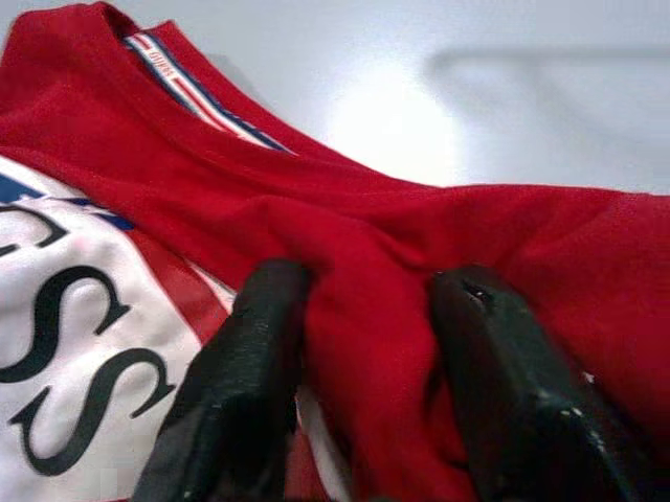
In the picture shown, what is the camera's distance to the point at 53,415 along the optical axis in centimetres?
9.3

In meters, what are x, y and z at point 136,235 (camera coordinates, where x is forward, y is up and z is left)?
(0.115, 0.005, 0.055)

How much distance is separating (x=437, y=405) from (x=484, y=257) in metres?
0.04

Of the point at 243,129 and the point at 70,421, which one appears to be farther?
the point at 243,129

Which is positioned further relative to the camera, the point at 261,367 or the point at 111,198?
the point at 111,198

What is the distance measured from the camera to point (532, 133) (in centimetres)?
13.9

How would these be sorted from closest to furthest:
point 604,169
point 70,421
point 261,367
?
point 261,367 < point 70,421 < point 604,169

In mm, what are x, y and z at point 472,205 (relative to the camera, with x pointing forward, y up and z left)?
(97, 11, -31)

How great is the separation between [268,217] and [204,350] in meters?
0.05

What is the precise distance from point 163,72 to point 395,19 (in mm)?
100

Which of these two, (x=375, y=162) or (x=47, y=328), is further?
(x=375, y=162)

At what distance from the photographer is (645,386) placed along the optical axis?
0.204 feet

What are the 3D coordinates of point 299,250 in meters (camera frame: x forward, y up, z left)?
(0.100, 0.001, 0.009)

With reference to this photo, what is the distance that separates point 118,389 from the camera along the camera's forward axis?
0.319 feet

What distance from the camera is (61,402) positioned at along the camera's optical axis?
3.70 inches

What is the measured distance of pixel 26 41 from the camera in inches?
5.40

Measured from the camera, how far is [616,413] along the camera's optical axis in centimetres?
6.2

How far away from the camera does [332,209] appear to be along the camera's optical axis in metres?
0.11

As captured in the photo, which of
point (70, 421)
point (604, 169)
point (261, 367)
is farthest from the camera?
point (604, 169)

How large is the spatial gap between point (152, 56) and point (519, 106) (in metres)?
0.13

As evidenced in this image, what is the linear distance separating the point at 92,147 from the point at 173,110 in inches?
1.11

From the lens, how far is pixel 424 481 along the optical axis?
0.218ft

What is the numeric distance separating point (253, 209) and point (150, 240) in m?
0.03
